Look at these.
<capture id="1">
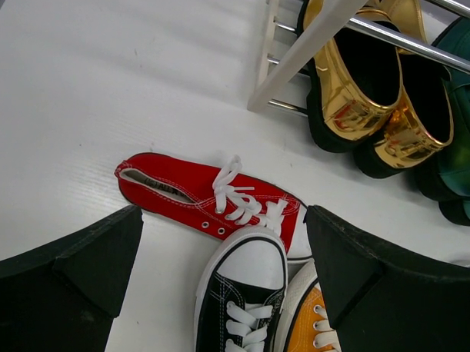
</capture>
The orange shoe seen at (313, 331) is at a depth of 32cm.
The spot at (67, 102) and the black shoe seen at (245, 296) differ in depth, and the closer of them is the black shoe seen at (245, 296).
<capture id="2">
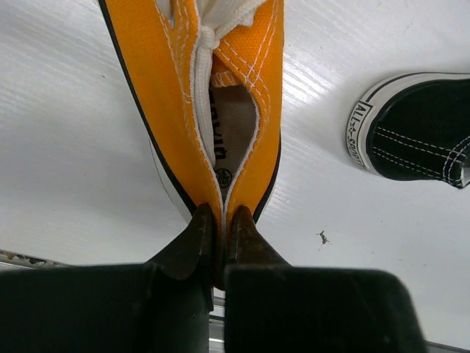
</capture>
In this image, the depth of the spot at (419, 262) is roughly 25cm.
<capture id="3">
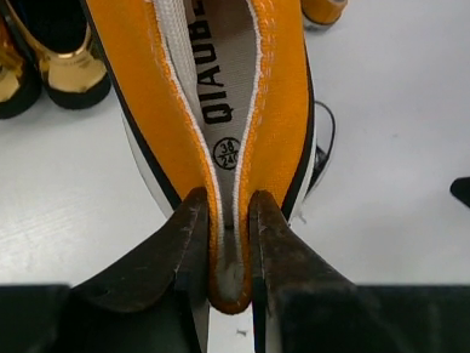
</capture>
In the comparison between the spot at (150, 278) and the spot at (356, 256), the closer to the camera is the spot at (150, 278).
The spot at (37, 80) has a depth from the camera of 47cm.
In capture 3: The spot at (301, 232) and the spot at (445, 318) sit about 54cm from each other.
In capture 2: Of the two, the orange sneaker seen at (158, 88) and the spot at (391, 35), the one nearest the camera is the orange sneaker seen at (158, 88).
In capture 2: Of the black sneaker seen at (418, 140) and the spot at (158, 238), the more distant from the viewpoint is the spot at (158, 238).
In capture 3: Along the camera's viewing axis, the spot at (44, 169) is 51cm out.
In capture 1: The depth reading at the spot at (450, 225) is 46cm.
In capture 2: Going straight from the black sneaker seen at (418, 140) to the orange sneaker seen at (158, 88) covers 12cm.
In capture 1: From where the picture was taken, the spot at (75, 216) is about 32cm away.
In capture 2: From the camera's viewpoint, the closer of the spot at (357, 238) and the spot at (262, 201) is the spot at (262, 201).
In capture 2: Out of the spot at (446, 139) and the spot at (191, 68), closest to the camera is the spot at (191, 68).
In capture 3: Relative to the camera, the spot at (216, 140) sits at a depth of 14cm.
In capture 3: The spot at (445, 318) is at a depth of 3cm.
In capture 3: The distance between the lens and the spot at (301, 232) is 57cm.
